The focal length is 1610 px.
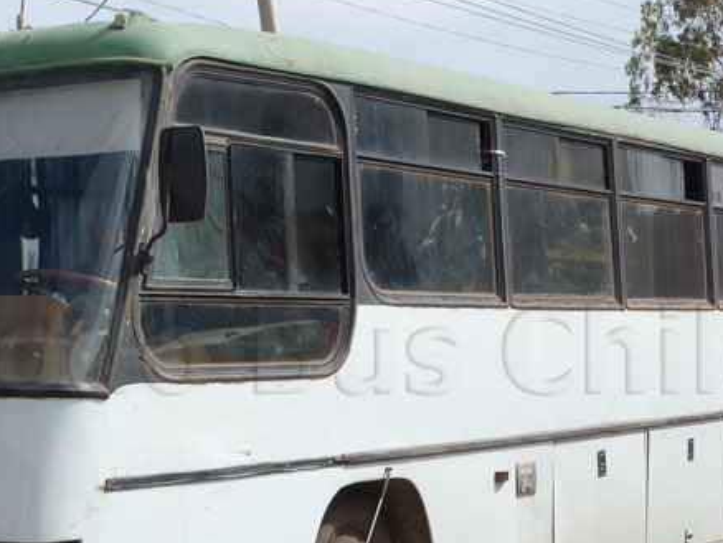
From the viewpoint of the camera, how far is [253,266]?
22.1 feet

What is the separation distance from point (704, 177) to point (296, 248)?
4.78 meters

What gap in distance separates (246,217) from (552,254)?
278cm

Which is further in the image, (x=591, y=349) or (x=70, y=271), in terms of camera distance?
(x=591, y=349)

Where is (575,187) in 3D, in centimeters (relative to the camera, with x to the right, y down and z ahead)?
(123, -48, 933)

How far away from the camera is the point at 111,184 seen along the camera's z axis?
6.14 m

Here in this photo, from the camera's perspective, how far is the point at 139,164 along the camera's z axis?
20.2 feet

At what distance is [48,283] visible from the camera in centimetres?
604

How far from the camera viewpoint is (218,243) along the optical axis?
6.57 meters

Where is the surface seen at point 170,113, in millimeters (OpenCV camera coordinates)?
(-751, -624, 6325)

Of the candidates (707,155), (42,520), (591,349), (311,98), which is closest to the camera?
(42,520)

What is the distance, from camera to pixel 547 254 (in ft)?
29.5

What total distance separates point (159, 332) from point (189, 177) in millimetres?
622

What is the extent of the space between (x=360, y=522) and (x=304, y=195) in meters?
1.54

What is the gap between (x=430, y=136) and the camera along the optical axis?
26.5 feet

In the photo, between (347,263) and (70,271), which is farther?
(347,263)

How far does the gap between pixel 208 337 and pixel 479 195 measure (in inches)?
94.7

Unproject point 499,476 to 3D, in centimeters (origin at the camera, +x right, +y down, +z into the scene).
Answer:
(71, 106, 829)

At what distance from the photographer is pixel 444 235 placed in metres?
8.07

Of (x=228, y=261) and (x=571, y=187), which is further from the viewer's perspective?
(x=571, y=187)

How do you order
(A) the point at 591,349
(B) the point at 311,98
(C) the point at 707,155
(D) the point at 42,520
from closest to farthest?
1. (D) the point at 42,520
2. (B) the point at 311,98
3. (A) the point at 591,349
4. (C) the point at 707,155

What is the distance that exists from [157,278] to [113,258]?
23 centimetres

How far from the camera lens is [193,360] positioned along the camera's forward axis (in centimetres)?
632
